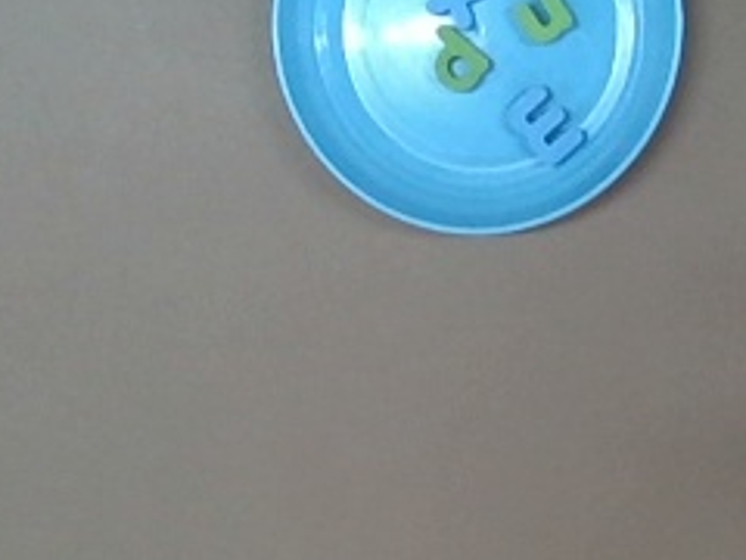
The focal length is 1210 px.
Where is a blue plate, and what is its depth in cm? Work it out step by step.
Location: (477, 1)
Endpoints: (275, 23), (682, 23)
Size in pixels = 682 − 275 = 407 px
Physical size ≈ 19.9 cm
Distance = focal length × physical size ÷ size in pixels = 1210 × 19.9 ÷ 407 = 59.2 cm
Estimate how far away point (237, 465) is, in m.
0.654
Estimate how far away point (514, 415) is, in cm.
63.9
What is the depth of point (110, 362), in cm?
64.9
